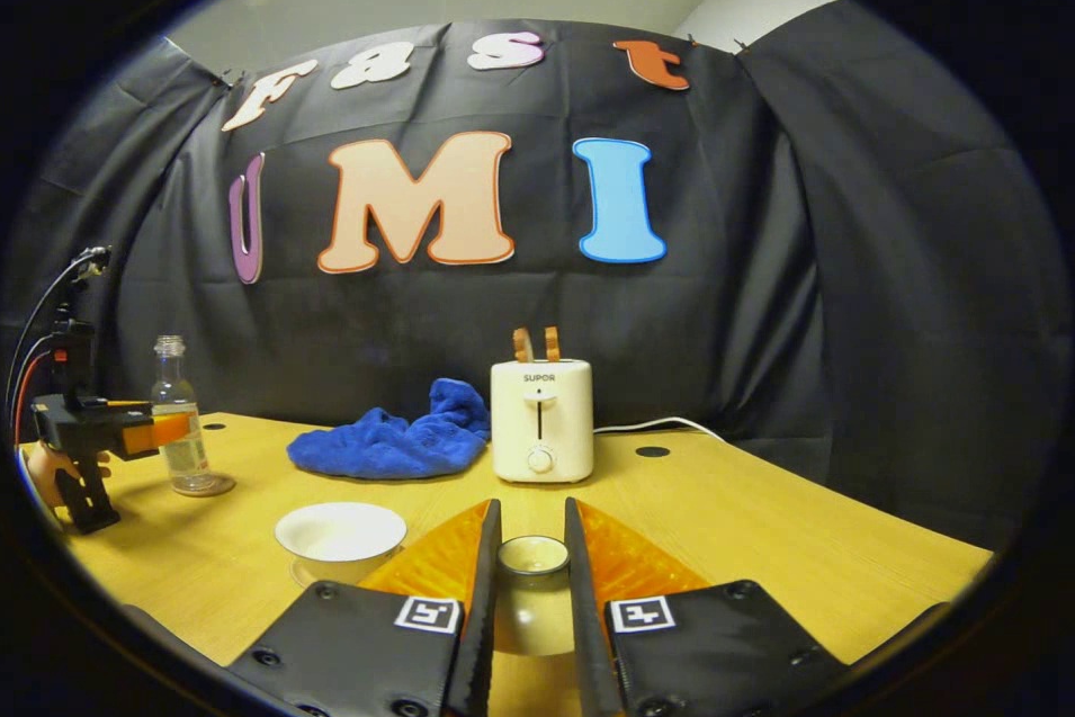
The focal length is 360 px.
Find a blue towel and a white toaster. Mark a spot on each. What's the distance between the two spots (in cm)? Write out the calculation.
Blue towel: pixel (373, 449), depth ~ 44.4 cm
White toaster: pixel (543, 427), depth ~ 43.1 cm
Gap in the image plane ~ 23.9 cm
Depth gap = 44.4 - 43.1 = 1.3 cm
Straight-line distance = sqrt(gap in the image plane**2 + depth gap**2) = sqrt(23.9**2 + 1.3**2) = 23.9 cm
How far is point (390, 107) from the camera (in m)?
0.601
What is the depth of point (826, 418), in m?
0.562
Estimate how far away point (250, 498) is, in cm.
29.0
